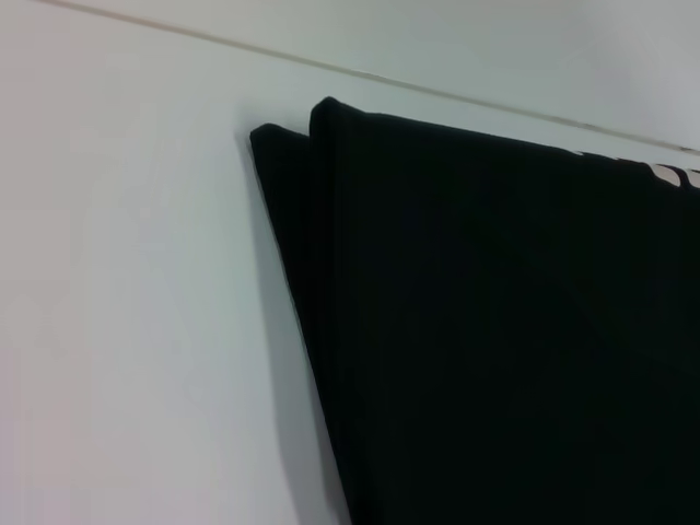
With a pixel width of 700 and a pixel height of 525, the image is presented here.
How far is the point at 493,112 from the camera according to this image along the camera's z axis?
399 mm

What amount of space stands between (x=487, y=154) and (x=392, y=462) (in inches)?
7.23

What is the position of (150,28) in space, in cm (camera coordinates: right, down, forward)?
(-8.5, -10.6, 29.8)

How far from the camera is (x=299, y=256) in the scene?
10.17 inches

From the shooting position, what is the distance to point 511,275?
0.980 ft

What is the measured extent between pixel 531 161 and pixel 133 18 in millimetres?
210

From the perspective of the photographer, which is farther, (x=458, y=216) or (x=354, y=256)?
(x=458, y=216)

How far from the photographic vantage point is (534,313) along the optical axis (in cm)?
29.3

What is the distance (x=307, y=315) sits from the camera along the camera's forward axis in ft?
0.805

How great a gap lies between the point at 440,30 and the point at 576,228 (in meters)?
0.162

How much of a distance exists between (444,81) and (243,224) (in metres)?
0.189

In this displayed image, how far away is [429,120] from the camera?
1.181 ft

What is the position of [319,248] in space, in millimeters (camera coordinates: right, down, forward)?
(-9, -7, 259)

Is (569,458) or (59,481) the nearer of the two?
(59,481)

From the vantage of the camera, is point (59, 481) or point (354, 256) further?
point (354, 256)

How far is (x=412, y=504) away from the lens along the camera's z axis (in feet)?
0.695

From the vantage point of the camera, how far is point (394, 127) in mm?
312
